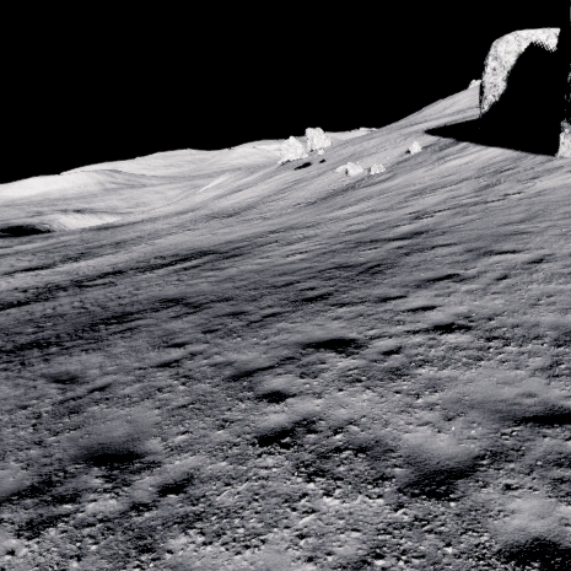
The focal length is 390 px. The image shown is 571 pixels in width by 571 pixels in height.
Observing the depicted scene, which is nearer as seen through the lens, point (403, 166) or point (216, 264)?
point (216, 264)

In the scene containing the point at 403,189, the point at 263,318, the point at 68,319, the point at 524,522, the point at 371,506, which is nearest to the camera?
the point at 524,522

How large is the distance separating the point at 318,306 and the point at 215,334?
8.76 feet

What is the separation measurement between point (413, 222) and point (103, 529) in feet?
52.6

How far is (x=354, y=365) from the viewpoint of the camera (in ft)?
22.1

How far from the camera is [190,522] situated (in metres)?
4.14

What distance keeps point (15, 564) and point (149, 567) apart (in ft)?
5.03

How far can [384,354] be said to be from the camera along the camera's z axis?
6.87 m

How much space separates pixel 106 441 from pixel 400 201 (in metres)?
20.9

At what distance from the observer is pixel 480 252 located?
1113 cm

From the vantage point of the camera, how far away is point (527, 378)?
5.28m

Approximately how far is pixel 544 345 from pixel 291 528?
4889 mm

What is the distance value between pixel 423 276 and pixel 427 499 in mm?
7421

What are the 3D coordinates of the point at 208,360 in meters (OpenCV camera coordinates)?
(-1.59, 1.59, 8.33)

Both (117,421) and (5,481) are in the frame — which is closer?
(5,481)

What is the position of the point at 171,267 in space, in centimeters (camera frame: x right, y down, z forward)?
(-645, -98, 2354)

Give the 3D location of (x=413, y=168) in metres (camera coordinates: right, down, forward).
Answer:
(11.06, -9.94, 33.66)

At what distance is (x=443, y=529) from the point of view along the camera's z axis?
3.38m

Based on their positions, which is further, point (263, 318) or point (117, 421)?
point (263, 318)

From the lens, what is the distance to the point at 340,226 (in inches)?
847

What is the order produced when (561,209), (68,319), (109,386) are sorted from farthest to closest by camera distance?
(68,319) > (561,209) > (109,386)

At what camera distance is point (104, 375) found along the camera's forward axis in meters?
8.76

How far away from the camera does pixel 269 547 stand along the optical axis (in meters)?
3.63
